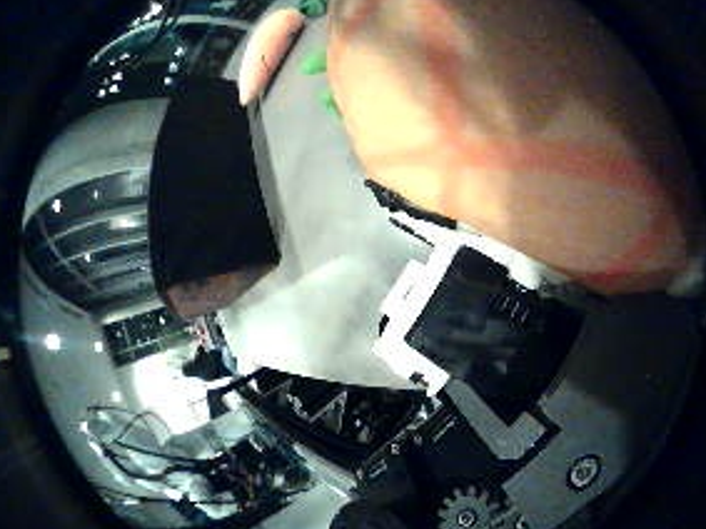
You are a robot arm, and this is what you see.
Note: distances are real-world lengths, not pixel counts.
(1) How far do you reckon the point at (x=220, y=410) is from the point at (x=303, y=260)?
Solution: 1041mm
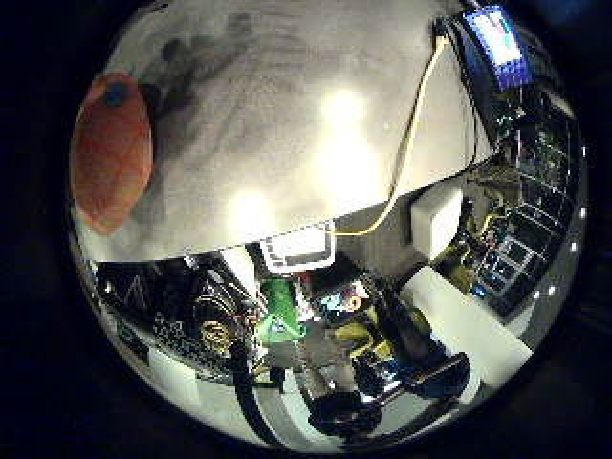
(2) How far do you reckon the point at (x=358, y=117) is from the point at (x=284, y=115)?
Solution: 58mm
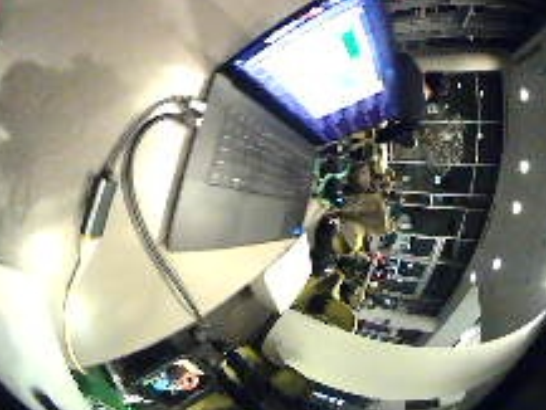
(3) How far do you reckon the point at (x=318, y=94) is from the point at (x=406, y=232)?
Solution: 6880mm
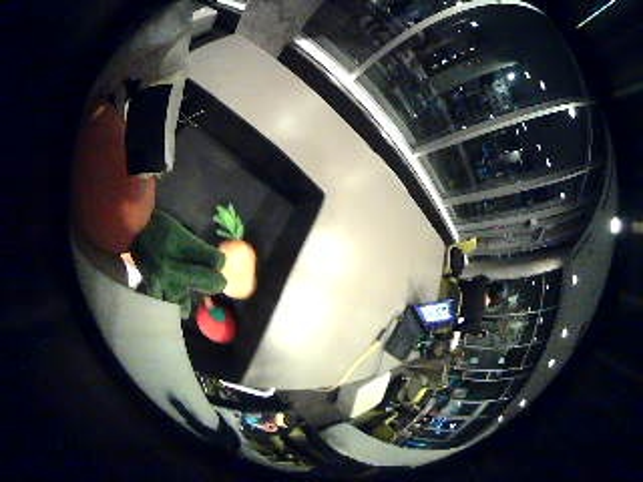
(4) How far do you reckon the point at (x=388, y=332) is from the point at (x=449, y=125)?
Solution: 2127mm
